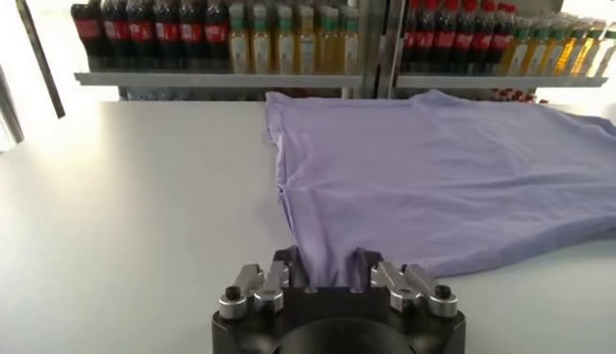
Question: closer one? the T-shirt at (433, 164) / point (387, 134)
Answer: the T-shirt at (433, 164)

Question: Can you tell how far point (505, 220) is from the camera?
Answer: approximately 11.0 inches

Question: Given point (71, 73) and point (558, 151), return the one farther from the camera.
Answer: point (71, 73)

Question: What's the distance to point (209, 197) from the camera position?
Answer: approximately 11.8 inches

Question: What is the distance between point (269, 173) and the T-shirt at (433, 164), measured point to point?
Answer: approximately 7.3 inches

